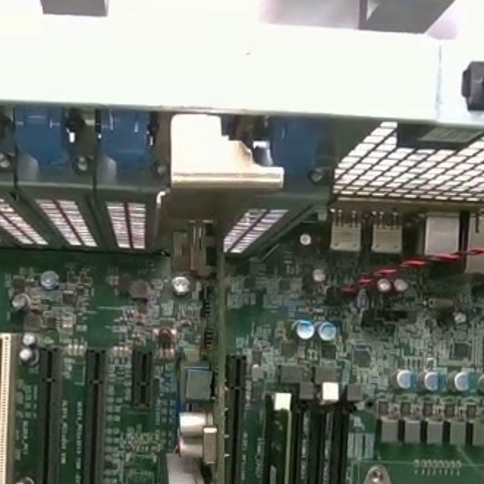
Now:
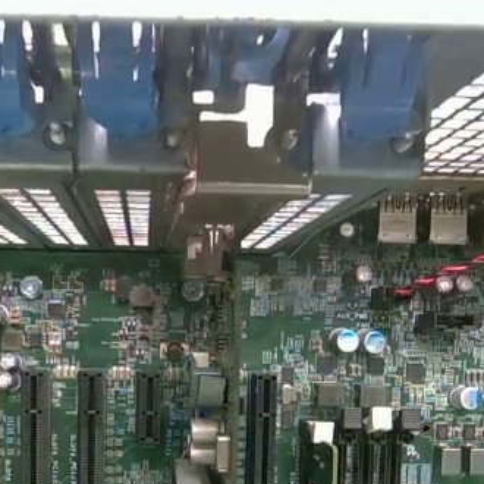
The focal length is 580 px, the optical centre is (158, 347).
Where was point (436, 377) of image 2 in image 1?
[379, 362]
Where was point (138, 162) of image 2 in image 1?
[137, 184]
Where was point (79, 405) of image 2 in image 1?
[86, 377]
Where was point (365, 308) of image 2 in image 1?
[322, 304]
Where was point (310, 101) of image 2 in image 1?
[255, 145]
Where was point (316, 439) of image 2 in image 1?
[276, 407]
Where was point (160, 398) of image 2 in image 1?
[152, 372]
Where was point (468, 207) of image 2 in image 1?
[404, 224]
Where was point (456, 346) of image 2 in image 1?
[396, 337]
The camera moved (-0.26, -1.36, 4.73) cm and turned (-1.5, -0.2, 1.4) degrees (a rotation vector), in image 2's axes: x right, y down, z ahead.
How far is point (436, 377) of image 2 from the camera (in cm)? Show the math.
In image 1: (379, 362)
Lens distortion: small
With the camera's turn undone = (379, 362) rotated by (1.5, 0.2, -1.4) degrees = (381, 341)
Parallax in x = 381 - 436 = -55 px
Pixels from centre = 381 - 158 = 223 px
Depth = (focal length * move right - pixels from centre * move ahead) / parallax = (580 * (-0.26) - 223 * 4.73) / (-55) = (-150.8 - 1054.79) / (-55) = -1205.59 / (-55) = 21.9 cm
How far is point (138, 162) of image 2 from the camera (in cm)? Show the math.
In image 1: (137, 184)
Lens distortion: small
With the camera's turn undone = (137, 184) rotated by (1.5, 0.2, -1.4) degrees = (135, 168)
Parallax in y = 168 - 162 = 6 px, too small to triangulate
Depth by eye: about 10.2 cm
